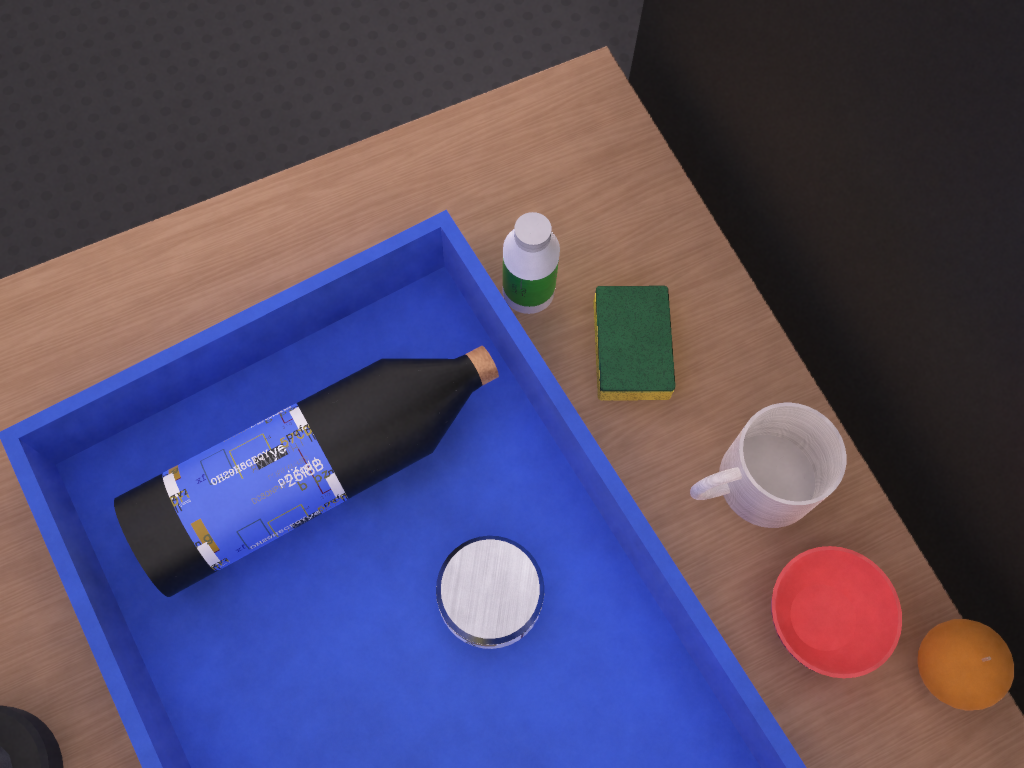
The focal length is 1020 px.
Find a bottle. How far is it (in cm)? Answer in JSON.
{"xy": [530, 264], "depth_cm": 84.1}
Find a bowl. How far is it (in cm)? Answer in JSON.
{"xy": [836, 612], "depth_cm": 82.5}
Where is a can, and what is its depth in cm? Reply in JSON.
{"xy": [490, 591], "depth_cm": 79.2}
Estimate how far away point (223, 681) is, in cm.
79.9
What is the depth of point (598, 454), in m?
0.80
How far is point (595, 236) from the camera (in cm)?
95.0
